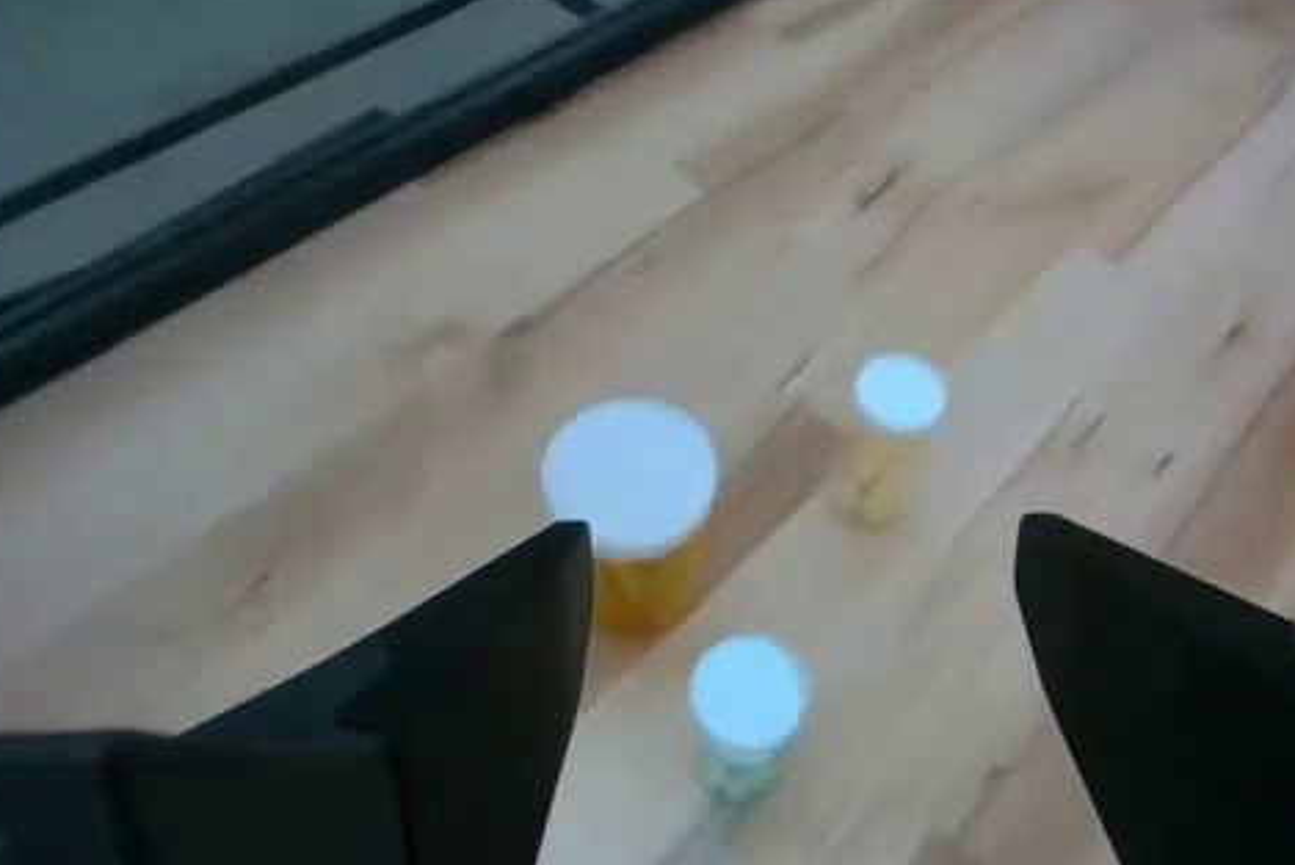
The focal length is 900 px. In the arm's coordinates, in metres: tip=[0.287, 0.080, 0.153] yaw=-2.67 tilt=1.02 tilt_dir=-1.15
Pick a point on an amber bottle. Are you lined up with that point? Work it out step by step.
Amber bottle: at (628, 509)
Where the gripper would land if lowered vertically: (714, 853)
Offset right in the picture ~ -0.026 m
Offset up in the picture ~ 0.066 m
Picture right, in the arm's axes = (cos(yaw), sin(yaw)) = (cos(-2.67), sin(-2.67)) = (-0.891, -0.454)
Picture up, in the arm's axes = (-sin(yaw), cos(yaw)) = (0.454, -0.891)
Move = offset right * picture right + offset up * picture up = -0.026 * (-0.891, -0.454) + 0.066 * (0.454, -0.891) = (0.053, -0.047) m
Target = tip + move = (0.287, 0.080) + (0.053, -0.047) = (0.340, 0.033) m
Length of the move = sqrt(0.053**2 + (-0.047)**2) = 0.071 m
Lined up (within 0.02 m)? 0.071 >= 0.02, so no
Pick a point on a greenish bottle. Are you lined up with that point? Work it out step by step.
Greenish bottle: at (746, 706)
Where the gripper would land if lowered vertically: (714, 853)
Offset right in the picture ~ 0.003 m
Offset up in the picture ~ 0.017 m
Picture right, in the arm's axes = (cos(yaw), sin(yaw)) = (cos(-2.67), sin(-2.67)) = (-0.891, -0.454)
Picture up, in the arm's axes = (-sin(yaw), cos(yaw)) = (0.454, -0.891)
Move = offset right * picture right + offset up * picture up = 0.003 * (-0.891, -0.454) + 0.017 * (0.454, -0.891) = (0.005, -0.017) m
Target = tip + move = (0.287, 0.080) + (0.005, -0.017) = (0.292, 0.063) m
Length of the move = sqrt(0.005**2 + (-0.017)**2) = 0.018 m
Lined up (within 0.02 m)? 0.018 < 0.02, so yes
